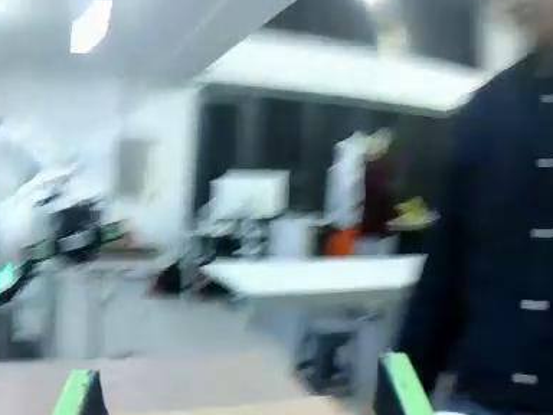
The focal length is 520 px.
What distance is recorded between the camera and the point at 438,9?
192.74 inches

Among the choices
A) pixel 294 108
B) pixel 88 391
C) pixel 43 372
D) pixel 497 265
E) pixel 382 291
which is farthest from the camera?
pixel 294 108

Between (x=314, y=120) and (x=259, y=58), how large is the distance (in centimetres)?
74.9

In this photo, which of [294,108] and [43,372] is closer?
[43,372]

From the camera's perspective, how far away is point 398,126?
4922 mm

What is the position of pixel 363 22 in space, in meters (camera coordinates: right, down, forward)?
(0.852, -1.745, 4.697)

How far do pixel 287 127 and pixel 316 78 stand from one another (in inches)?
20.73

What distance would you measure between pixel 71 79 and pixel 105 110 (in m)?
0.402

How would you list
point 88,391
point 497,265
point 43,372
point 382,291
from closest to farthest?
point 88,391
point 497,265
point 43,372
point 382,291

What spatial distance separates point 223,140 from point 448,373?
3.969 metres

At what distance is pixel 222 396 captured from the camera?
84.8cm

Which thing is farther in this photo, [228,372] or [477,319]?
[228,372]

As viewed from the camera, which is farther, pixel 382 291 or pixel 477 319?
pixel 382 291

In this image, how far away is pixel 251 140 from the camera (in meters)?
4.578

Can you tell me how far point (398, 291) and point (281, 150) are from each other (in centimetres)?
291.5

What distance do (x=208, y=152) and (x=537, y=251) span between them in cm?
407.4

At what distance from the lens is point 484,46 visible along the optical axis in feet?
16.728

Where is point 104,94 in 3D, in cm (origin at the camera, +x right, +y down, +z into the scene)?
(-144.7, -97.2, 418.9)

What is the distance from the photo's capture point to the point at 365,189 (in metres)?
4.256

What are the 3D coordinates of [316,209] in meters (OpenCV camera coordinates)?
(0.366, 0.019, 4.779)

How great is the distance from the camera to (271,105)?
4.595 meters

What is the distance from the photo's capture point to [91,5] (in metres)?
2.964

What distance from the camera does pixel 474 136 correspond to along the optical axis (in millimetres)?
619
